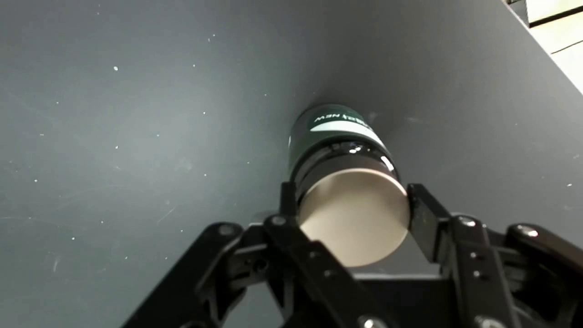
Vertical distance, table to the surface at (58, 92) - 0.0 cm
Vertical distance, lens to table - 25.8 cm
